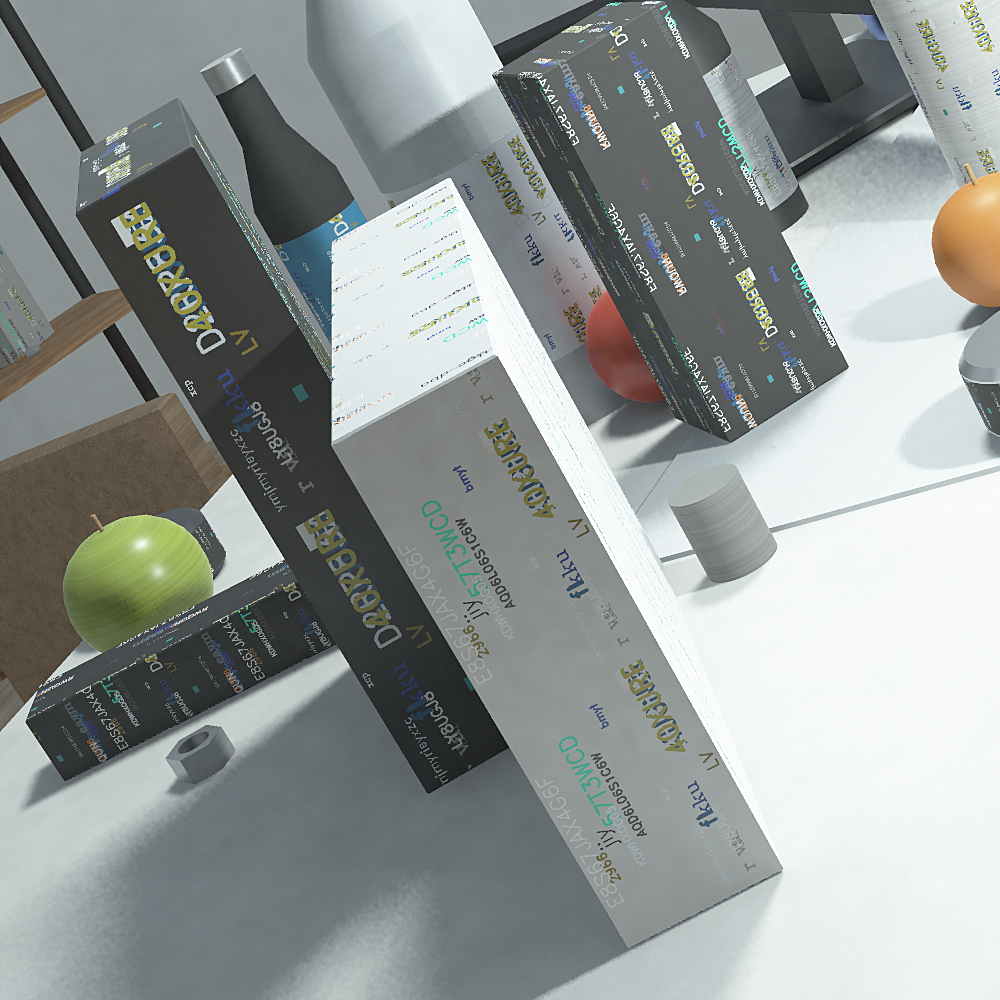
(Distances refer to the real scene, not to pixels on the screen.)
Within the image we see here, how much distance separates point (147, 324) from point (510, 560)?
223 millimetres

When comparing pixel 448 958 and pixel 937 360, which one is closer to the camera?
pixel 448 958

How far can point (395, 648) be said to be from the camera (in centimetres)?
91.8

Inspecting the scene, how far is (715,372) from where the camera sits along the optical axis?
1098mm

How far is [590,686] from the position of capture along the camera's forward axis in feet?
2.379

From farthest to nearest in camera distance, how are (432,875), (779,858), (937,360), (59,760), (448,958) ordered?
(59,760)
(937,360)
(432,875)
(448,958)
(779,858)

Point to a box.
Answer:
(274,421)

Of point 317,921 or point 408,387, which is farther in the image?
point 317,921

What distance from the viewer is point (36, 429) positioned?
14.841 ft

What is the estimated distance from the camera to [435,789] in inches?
36.87

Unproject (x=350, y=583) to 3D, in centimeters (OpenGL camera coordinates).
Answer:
(-5.8, -3.2, -90.8)

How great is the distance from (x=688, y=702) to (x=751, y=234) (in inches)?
16.13

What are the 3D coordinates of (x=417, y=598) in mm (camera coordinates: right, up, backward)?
(-32, -38, -914)

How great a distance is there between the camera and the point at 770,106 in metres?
1.619

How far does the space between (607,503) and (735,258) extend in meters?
0.274

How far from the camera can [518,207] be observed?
1.211 m

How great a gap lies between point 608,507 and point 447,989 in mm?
179

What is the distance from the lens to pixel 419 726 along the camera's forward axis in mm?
928
